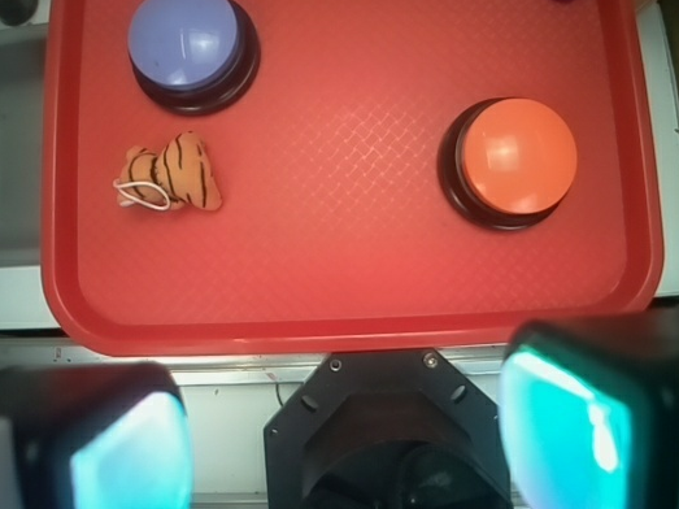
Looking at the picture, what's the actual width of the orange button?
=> 2.8 inches.
